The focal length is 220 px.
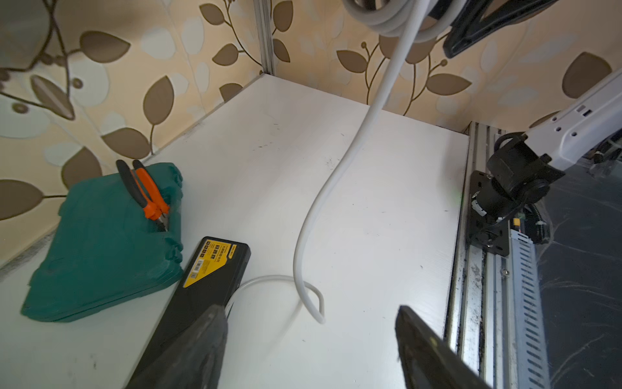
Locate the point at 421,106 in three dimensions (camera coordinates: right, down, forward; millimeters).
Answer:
(354, -260, 692)

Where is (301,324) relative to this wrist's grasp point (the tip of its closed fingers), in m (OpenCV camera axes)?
(-0.014, 0.138, 0.238)

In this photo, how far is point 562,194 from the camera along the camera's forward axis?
1.593 ft

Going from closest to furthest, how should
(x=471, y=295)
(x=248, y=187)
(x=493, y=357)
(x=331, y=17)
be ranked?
(x=493, y=357) < (x=471, y=295) < (x=248, y=187) < (x=331, y=17)

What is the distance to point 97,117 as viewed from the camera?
450mm

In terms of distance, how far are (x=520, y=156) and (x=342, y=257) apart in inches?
13.02

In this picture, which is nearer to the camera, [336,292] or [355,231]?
[336,292]

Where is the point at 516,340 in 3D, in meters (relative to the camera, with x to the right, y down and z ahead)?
(0.307, 0.205, 0.322)

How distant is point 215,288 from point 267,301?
0.272 feet

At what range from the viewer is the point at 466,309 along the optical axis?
1.144 feet

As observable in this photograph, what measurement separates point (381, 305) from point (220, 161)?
456 millimetres

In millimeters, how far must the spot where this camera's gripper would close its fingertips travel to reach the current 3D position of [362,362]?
284

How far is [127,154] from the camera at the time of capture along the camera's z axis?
52.3cm

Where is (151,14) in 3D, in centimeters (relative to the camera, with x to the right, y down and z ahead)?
(-34.6, -36.4, 47.1)

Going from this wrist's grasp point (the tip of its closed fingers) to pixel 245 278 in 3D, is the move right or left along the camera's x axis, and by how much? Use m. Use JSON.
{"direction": "left", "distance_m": 0.111}

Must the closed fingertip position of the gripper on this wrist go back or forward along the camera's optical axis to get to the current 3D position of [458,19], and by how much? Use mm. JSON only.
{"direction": "forward", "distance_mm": 45}

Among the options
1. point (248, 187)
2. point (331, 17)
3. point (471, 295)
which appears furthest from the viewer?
point (331, 17)

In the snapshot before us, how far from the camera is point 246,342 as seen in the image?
0.319 meters

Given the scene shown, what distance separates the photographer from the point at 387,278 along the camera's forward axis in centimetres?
37.7

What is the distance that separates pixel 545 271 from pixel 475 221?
12.5cm

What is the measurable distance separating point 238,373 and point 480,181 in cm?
58.8

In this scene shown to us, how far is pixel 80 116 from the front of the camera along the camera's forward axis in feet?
1.401

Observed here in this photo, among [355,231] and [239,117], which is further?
[239,117]

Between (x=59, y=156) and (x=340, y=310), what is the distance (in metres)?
0.588

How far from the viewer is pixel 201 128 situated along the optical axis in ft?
2.008

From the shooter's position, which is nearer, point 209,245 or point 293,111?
point 209,245

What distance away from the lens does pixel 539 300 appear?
35.5cm
